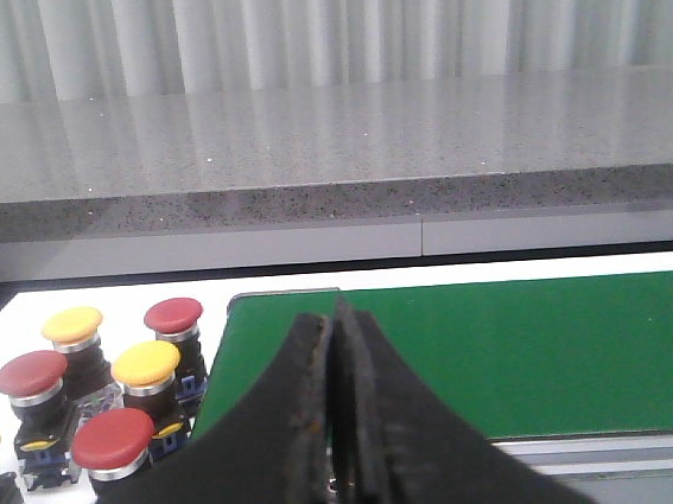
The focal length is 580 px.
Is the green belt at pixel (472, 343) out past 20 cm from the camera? Yes
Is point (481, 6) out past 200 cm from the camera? No
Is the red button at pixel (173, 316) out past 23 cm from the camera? Yes
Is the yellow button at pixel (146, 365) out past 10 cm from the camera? Yes
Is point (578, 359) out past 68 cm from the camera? No
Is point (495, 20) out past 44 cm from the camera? Yes
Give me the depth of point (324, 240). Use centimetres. 58.6
